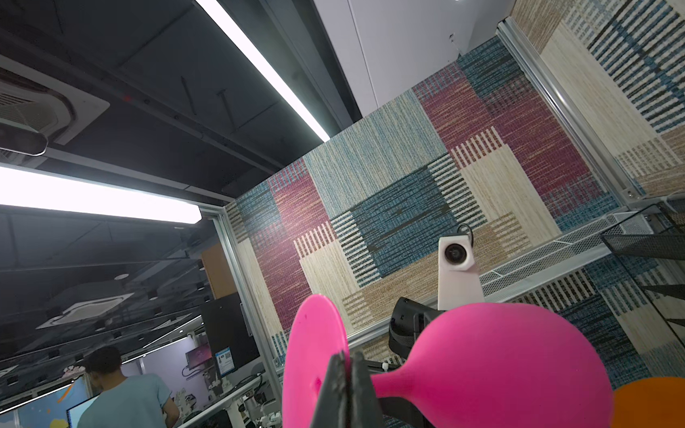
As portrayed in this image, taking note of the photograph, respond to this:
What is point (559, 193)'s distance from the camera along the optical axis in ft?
2.290

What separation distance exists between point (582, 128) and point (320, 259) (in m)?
0.770

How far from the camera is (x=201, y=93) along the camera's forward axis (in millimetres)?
2745

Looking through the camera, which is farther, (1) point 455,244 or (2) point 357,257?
(2) point 357,257

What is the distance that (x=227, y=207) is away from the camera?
939mm

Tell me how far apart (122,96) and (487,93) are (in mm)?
2138

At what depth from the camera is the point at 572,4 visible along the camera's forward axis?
550mm

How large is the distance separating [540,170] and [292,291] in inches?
30.40

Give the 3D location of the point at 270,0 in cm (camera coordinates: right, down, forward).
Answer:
(-54.0, -150.0, 204.5)

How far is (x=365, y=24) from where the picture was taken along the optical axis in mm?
1997

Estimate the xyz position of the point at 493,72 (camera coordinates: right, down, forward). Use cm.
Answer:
(43.0, -37.4, 76.2)

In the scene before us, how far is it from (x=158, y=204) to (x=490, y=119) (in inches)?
35.41

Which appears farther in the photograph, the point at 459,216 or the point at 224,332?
the point at 224,332

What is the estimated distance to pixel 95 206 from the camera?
546mm

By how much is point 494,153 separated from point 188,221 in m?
0.868

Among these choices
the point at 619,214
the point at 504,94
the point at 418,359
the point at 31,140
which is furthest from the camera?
the point at 504,94

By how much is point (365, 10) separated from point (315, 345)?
227.0 centimetres

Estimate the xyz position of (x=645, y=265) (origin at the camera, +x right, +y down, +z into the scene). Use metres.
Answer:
(0.720, 0.113, 0.636)

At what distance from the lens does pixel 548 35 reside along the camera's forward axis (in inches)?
25.30

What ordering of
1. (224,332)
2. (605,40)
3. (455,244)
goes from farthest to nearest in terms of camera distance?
(224,332) > (605,40) > (455,244)

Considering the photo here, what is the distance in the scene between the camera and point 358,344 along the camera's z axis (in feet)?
2.587

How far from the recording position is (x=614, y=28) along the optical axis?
49.6 centimetres

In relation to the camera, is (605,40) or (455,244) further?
(605,40)
